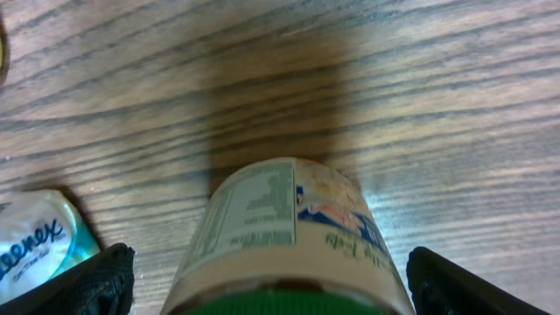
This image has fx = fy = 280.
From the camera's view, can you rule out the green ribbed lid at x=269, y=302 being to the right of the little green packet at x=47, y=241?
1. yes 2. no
2
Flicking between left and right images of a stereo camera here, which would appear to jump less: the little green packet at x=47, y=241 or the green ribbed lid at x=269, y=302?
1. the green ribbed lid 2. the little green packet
2
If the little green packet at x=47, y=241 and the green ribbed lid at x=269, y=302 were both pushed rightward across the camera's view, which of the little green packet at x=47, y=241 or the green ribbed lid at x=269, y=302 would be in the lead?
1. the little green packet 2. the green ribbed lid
2
